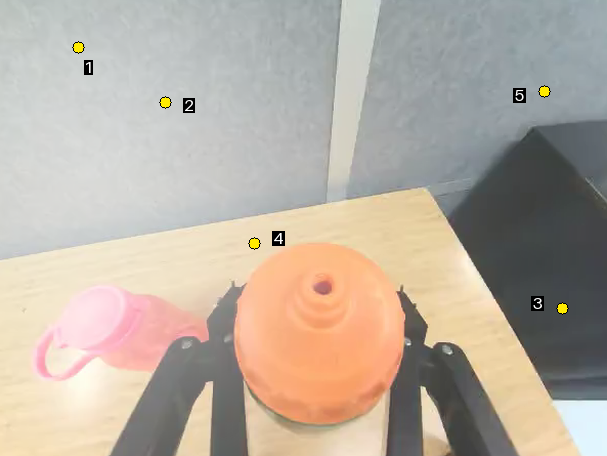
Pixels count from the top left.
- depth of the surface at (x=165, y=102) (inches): 11.3
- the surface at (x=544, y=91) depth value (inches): 14.5
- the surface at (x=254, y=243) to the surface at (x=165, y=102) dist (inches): 8.8
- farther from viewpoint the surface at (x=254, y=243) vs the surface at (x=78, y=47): surface at (x=254, y=243)
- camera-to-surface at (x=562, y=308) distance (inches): 15.6
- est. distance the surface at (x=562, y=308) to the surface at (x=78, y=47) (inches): 29.6
